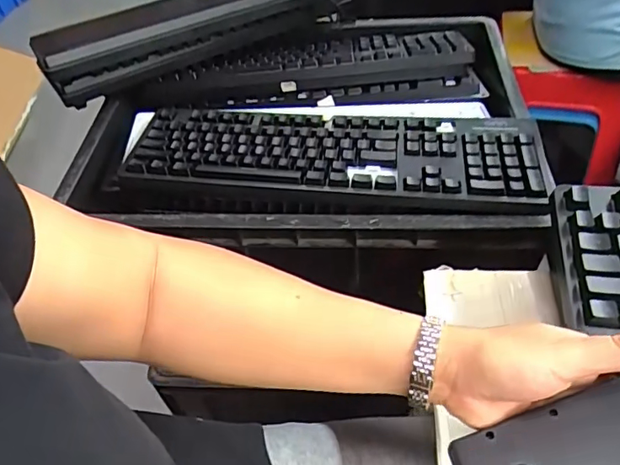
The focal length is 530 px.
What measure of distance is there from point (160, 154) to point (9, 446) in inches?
17.34

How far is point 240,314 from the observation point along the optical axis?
0.34m

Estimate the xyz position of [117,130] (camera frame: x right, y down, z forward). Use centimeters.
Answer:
(-24.9, -13.1, 68.7)

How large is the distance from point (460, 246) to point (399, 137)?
13.6cm

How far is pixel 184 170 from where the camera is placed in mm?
555

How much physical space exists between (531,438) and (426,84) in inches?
19.26

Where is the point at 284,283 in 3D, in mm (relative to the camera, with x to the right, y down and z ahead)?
(-17, 34, 356)

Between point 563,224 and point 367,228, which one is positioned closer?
point 563,224

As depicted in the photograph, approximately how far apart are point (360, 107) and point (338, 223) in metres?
0.21

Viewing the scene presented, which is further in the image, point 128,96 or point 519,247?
point 128,96

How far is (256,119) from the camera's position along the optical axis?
0.62 m

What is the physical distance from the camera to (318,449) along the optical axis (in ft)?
1.66

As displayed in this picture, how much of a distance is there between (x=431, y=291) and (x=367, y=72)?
314mm

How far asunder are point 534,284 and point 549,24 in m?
0.76

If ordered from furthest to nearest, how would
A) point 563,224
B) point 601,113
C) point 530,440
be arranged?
point 601,113 → point 563,224 → point 530,440

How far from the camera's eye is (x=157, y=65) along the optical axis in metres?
0.70

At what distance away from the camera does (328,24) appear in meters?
0.81

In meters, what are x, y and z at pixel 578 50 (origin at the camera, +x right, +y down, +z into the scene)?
(0.515, -0.350, 0.997)

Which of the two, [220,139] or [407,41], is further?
[407,41]

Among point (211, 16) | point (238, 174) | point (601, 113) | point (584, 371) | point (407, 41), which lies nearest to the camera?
point (584, 371)

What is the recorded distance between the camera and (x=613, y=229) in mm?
402

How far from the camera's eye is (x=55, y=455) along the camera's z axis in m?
0.17

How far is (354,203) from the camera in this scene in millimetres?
534
